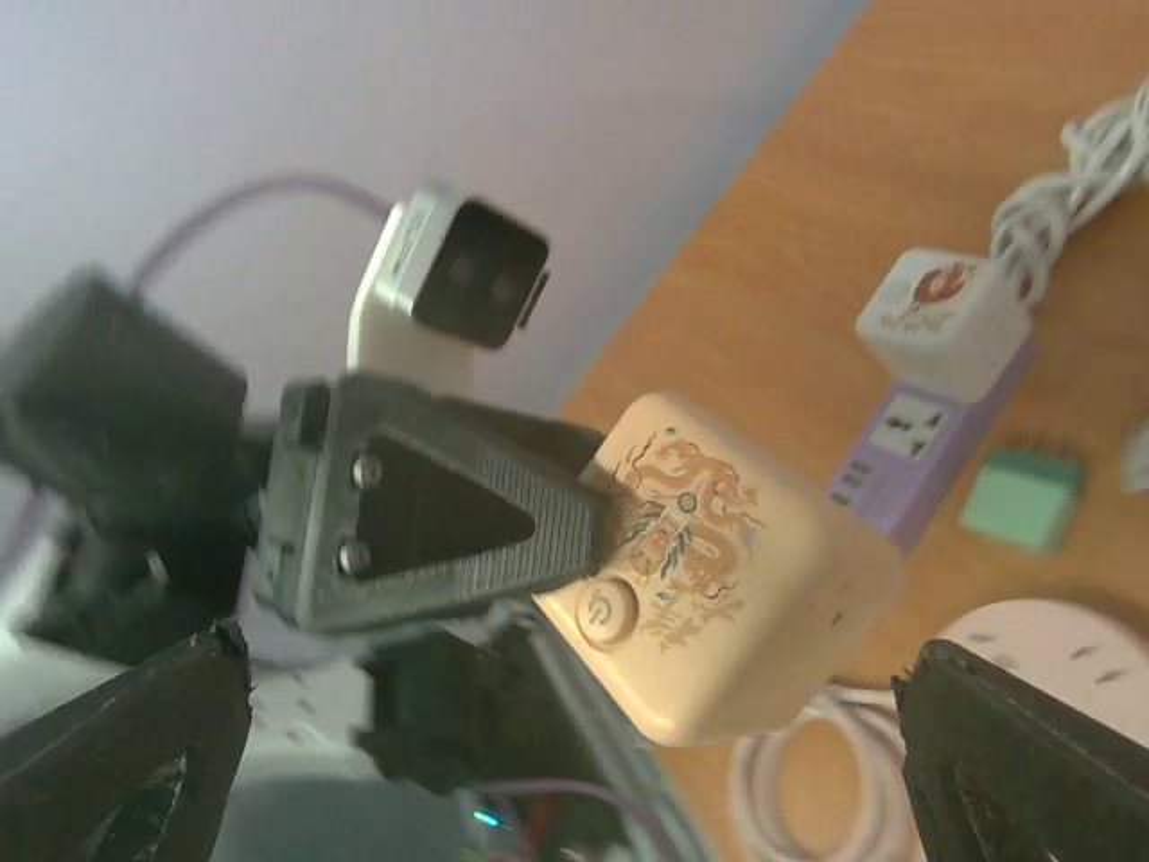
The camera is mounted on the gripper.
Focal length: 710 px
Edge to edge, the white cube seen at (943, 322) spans 7.6 cm.
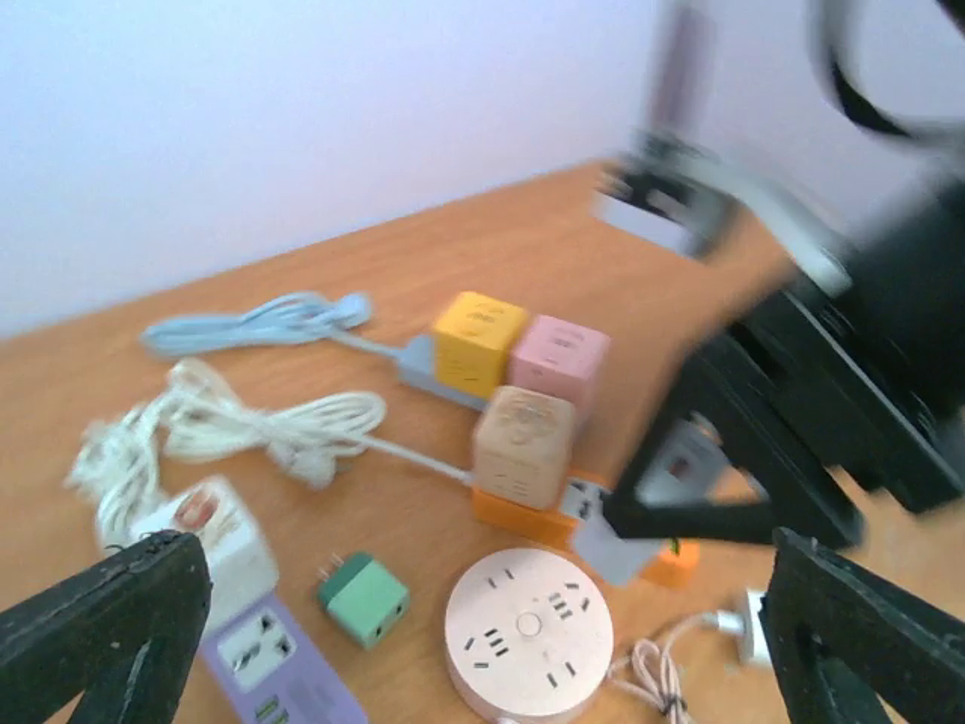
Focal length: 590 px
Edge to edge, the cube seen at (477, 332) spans 6.4 cm.
